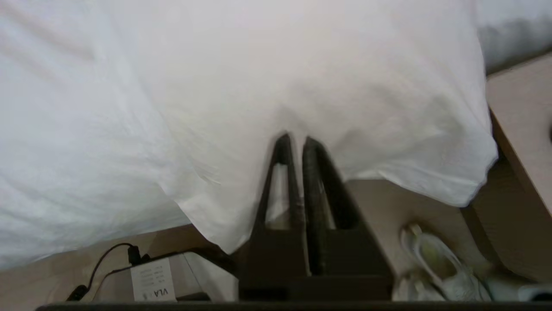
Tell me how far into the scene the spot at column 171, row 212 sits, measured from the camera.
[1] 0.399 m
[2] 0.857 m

1

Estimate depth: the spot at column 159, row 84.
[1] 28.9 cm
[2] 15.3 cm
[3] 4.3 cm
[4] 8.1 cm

1

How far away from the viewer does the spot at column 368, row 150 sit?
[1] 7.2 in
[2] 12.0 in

2

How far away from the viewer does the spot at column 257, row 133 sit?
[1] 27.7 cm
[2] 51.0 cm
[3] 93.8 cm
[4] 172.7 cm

1

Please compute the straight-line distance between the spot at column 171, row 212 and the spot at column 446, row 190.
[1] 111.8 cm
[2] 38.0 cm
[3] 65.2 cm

2

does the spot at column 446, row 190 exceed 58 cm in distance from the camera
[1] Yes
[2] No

2

